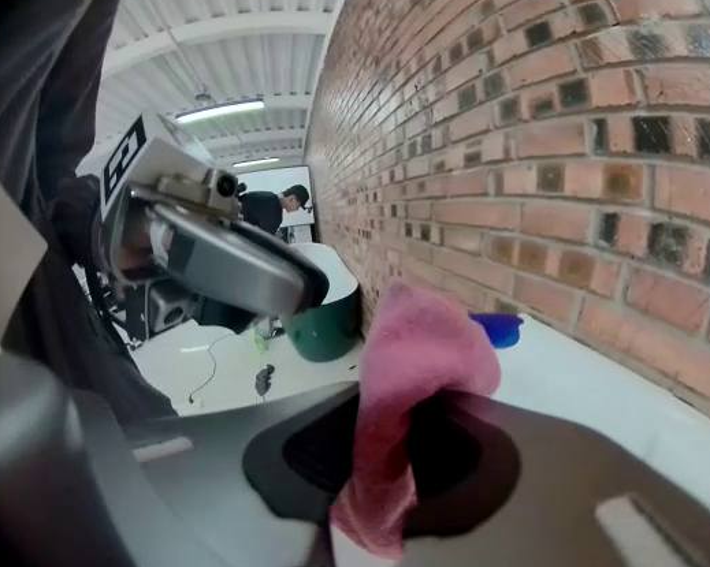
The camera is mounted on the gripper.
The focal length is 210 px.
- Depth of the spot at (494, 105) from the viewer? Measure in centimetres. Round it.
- 24 centimetres
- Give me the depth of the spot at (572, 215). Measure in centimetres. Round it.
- 18 centimetres
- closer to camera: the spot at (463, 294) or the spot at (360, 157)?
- the spot at (463, 294)
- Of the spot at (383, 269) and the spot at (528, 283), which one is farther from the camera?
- the spot at (383, 269)
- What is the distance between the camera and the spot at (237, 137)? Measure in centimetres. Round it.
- 367 centimetres
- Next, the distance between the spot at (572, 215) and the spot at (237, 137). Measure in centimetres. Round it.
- 544 centimetres
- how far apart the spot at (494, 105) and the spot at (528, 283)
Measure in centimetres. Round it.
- 32 centimetres
